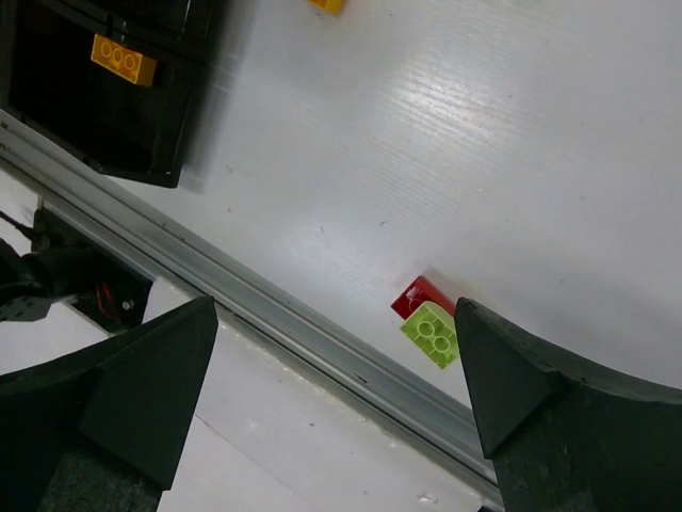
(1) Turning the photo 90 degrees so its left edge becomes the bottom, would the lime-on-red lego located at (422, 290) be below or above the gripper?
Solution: above
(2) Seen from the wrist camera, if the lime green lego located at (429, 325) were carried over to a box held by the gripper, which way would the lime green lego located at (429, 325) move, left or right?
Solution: left
